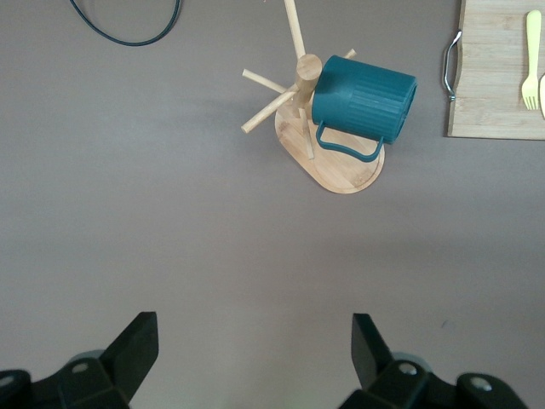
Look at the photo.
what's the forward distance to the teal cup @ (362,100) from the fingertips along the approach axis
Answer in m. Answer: Around 0.201 m forward.
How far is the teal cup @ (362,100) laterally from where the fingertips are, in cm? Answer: I'd say 10.3 cm to the right.
